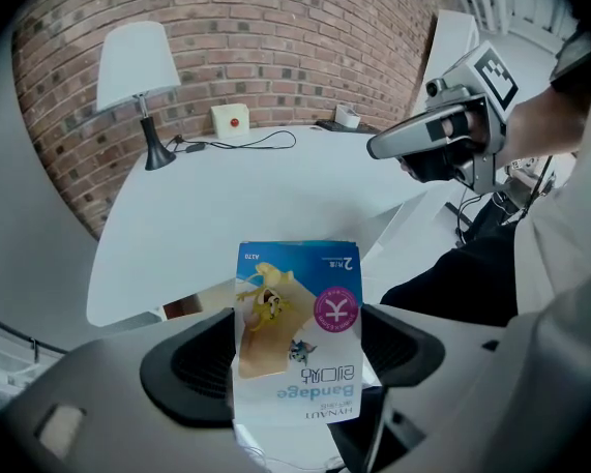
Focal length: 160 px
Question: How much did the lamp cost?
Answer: Can't tell from the photo.

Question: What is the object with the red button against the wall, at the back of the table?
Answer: It looks like a pale yellow push-button switch box.

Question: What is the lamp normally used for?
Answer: Giving light.

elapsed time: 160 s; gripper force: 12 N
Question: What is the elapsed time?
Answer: The elapsed time is 160 s.

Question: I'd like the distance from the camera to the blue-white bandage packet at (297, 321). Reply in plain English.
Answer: About 0.088m from the camera.

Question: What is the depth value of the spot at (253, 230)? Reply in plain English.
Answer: It's 0.220m away.

